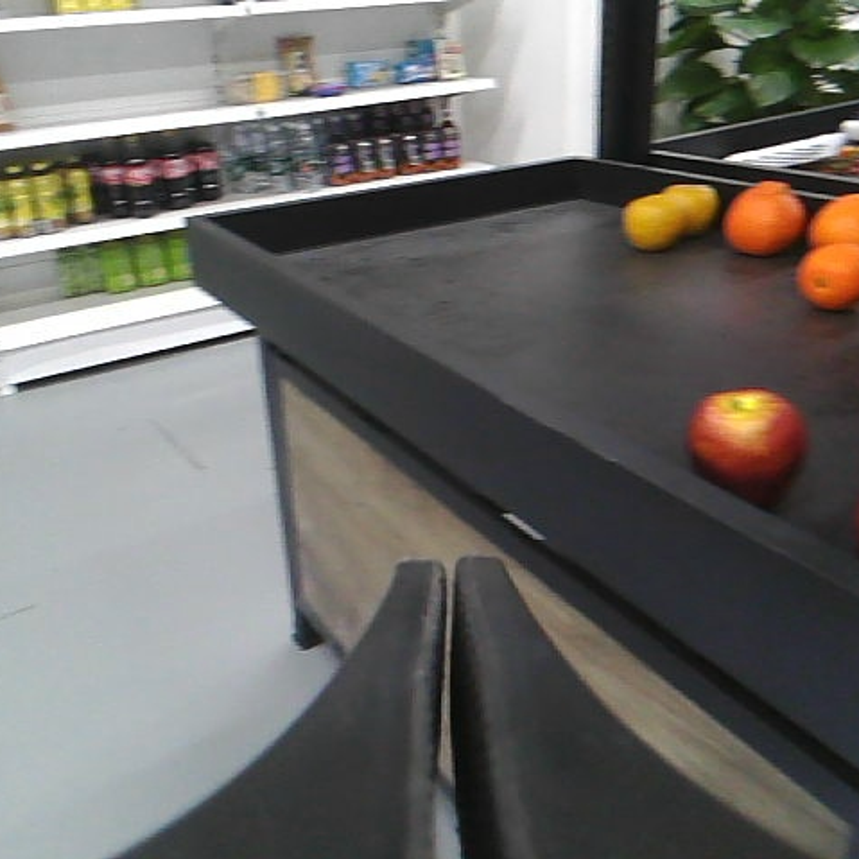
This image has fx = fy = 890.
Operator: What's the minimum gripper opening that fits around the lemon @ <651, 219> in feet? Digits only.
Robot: 0.3
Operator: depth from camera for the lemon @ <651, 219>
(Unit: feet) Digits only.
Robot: 4.0
